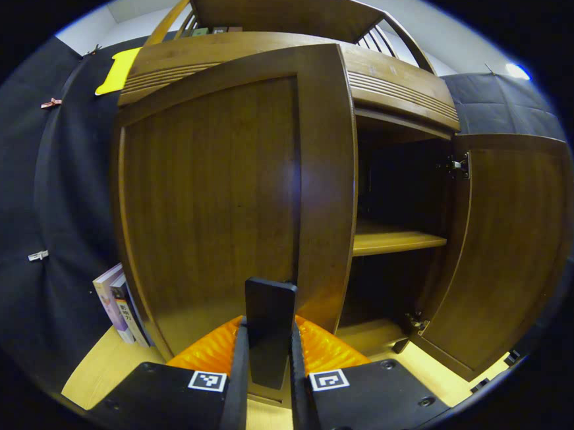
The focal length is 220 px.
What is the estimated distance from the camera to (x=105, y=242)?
55.6 centimetres

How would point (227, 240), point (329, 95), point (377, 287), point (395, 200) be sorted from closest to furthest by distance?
point (329, 95), point (227, 240), point (395, 200), point (377, 287)

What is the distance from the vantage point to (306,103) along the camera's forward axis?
0.13 meters

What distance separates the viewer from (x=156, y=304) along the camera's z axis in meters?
0.23

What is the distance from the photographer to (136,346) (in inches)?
14.61

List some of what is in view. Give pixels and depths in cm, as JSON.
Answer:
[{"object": "dark upright handle", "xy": [270, 310], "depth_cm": 10.8}]

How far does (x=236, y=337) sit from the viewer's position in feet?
0.33

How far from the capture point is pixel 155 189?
0.621 ft

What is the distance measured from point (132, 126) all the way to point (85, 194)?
630mm

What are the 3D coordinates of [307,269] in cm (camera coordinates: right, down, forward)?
(1.6, 4.5, 15.0)

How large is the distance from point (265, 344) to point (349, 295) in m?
0.59

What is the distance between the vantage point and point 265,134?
0.15m

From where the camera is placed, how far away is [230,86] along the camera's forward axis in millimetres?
142

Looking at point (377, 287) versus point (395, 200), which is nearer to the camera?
point (395, 200)

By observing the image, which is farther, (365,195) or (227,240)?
(365,195)

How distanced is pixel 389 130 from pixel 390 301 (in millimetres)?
483

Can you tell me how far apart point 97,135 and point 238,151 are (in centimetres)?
76.7

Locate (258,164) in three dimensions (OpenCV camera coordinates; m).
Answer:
(-0.021, -0.043, 0.153)
